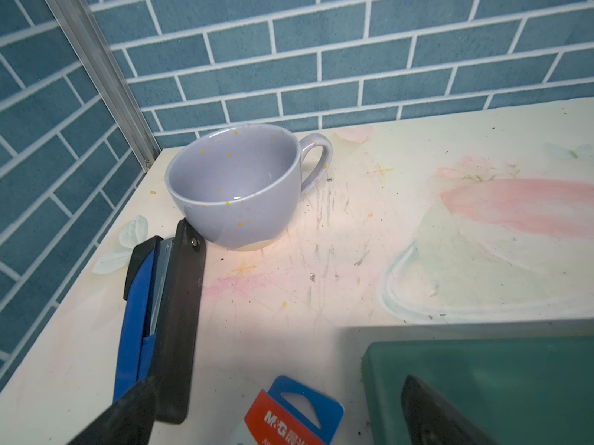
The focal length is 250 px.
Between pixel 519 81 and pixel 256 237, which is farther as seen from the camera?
pixel 519 81

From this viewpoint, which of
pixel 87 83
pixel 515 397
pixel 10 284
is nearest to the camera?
pixel 515 397

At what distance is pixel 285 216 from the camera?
22.4cm

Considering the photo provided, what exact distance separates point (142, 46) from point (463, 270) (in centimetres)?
47.7

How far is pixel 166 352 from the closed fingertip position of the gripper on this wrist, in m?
0.10

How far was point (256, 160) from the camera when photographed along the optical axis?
287mm

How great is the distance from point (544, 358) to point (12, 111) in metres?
0.50

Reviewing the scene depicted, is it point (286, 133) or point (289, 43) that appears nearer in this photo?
point (286, 133)

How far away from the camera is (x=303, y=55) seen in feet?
1.21

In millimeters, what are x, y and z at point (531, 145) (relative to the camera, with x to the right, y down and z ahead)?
(273, -84, 321)

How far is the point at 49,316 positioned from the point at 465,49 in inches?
24.19

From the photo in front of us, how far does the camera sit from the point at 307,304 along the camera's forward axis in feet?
0.64

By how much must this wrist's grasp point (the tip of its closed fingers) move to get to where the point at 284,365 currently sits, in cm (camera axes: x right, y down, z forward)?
(-0.1, 3.6, 7.5)

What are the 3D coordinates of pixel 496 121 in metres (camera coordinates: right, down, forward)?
(0.264, -0.125, 0.364)

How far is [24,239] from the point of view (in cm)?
25.6

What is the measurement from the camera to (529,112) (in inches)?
14.75

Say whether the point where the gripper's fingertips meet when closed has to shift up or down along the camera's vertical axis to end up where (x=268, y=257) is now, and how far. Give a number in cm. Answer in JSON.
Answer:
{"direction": "up", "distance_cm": 2.5}

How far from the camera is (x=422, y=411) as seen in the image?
0.08 m

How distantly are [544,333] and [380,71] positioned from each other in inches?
13.41

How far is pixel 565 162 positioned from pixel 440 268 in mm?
209

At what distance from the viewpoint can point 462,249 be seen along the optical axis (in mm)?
222

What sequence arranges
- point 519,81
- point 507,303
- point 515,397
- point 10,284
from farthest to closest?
point 519,81
point 10,284
point 507,303
point 515,397

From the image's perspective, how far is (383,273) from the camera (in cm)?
21.0

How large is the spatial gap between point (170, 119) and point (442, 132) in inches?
16.71

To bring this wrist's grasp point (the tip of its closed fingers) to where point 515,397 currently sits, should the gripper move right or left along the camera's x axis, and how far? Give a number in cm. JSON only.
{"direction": "right", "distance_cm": 12.1}

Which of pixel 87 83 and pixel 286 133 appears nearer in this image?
pixel 286 133

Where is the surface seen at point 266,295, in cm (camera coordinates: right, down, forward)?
(-2.6, 5.8, 20.4)
